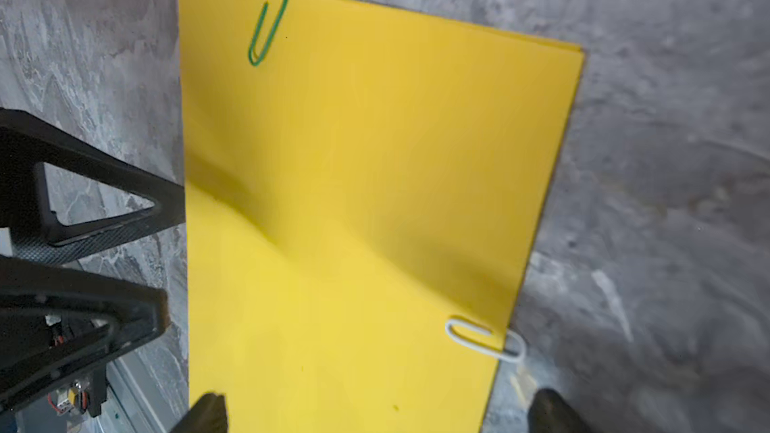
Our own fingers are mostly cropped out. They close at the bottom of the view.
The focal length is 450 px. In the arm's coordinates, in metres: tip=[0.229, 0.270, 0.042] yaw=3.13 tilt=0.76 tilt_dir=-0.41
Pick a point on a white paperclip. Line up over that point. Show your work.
White paperclip: pixel (484, 338)
Going straight down, the gripper lands at: (462, 352)
Offset right in the picture ≈ 0.006 m
Offset up in the picture ≈ 0.005 m
Picture right, in the arm's axes = (cos(yaw), sin(yaw)) = (cos(3.13), sin(3.13)) = (-1.000, 0.012)
Picture up, in the arm's axes = (-sin(yaw), cos(yaw)) = (-0.012, -1.000)
Move = offset right × picture right + offset up × picture up = 0.006 × (-1.000, 0.012) + 0.005 × (-0.012, -1.000) = (-0.006, -0.005) m
Target = tip + move = (0.229, 0.270) + (-0.006, -0.005) = (0.223, 0.265) m
Distance to move = √((-0.006)² + (-0.005)²) = 0.008 m
Lined up to begin with (within 0.02 m)? 0.008 < 0.02, so yes
